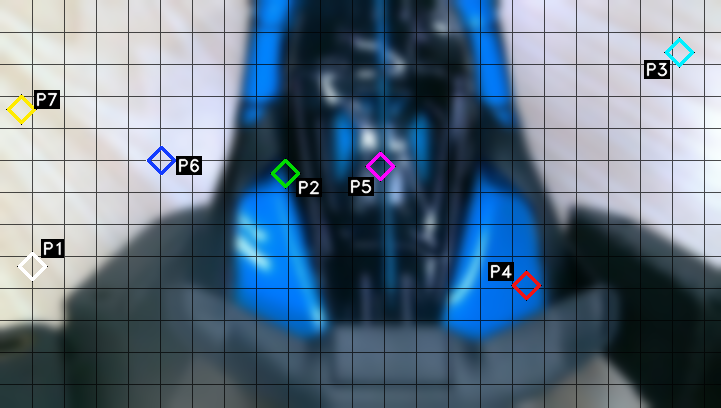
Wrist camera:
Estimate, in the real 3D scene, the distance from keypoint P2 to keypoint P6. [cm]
The direct distance between keypoint P2 and keypoint P6 works out to 6.1 cm.
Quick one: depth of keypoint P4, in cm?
Relative to the camera, keypoint P4 sits at a depth of 7.0 cm.
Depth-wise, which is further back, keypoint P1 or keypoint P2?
Of keypoint P1 and keypoint P2, the one farther from the camera is keypoint P1.
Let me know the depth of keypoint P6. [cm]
From the viewpoint of this photo, keypoint P6 is 11.9 cm away.
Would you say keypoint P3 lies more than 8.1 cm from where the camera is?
Yes.
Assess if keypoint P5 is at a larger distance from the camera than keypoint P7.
No.
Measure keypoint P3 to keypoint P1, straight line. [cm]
Between keypoint P3 and keypoint P1, the distance is 19.2 cm.
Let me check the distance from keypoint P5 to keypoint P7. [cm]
Keypoint P7 lies at a distance from keypoint P5 of about 11.7 cm.
